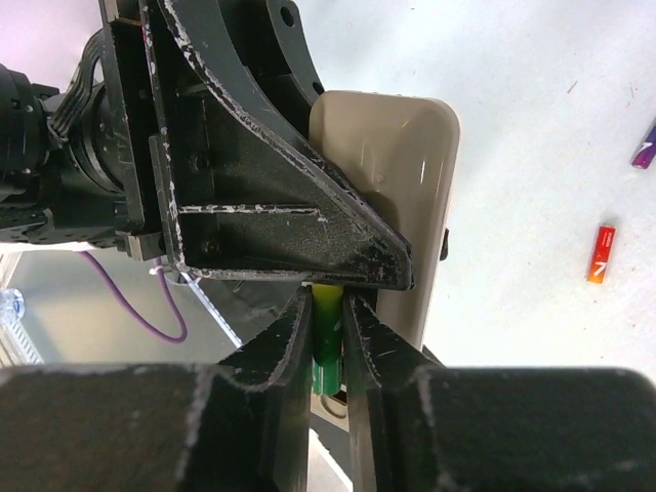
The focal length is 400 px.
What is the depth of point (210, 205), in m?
0.135
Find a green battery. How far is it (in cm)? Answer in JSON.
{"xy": [326, 296], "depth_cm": 13.2}
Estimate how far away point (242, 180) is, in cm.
13.7
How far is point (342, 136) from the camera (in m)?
0.123
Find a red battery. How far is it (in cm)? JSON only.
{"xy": [607, 233], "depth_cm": 29.5}
